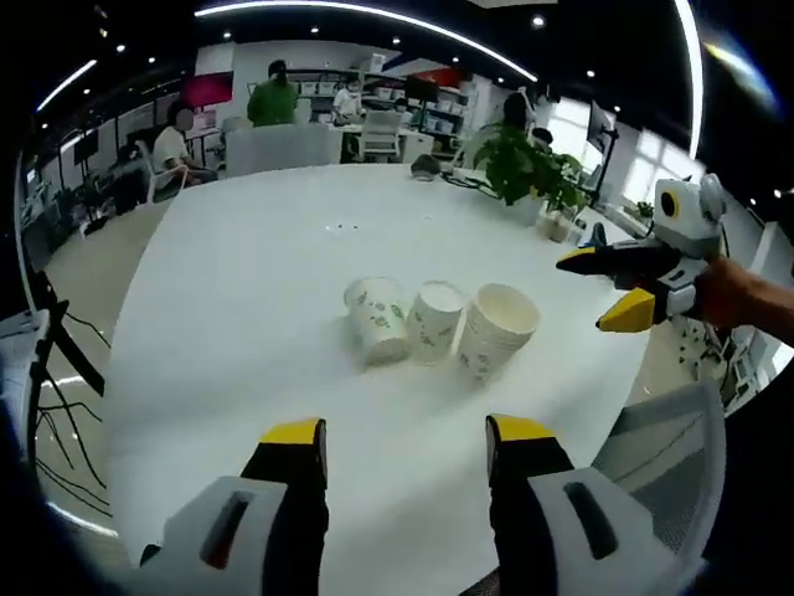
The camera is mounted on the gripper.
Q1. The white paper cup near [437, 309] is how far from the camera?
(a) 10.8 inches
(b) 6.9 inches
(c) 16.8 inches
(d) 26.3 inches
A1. a

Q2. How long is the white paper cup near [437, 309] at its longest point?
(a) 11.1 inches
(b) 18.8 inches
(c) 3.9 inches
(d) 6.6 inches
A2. c

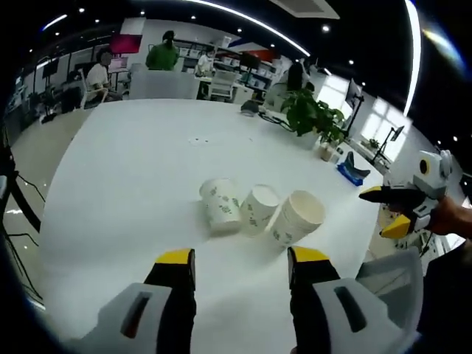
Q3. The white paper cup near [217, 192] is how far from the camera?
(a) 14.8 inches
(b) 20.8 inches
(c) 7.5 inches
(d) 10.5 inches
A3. d

